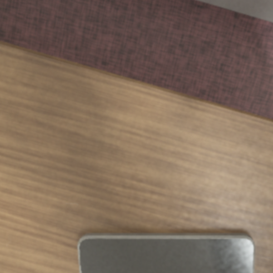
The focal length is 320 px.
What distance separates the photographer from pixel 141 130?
257 mm

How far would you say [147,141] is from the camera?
0.846 ft

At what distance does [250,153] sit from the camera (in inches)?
9.70

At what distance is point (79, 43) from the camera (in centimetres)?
110.2

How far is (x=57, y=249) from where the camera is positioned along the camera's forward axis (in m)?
0.284

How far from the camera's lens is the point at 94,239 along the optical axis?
0.268m

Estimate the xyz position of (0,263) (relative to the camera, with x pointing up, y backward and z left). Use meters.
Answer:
(-0.113, -0.294, 0.119)

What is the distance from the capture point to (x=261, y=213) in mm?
252

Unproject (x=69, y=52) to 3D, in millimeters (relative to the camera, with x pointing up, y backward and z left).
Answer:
(276, -1111, 218)

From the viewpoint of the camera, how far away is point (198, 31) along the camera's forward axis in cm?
103.6

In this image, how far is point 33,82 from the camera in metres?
0.265
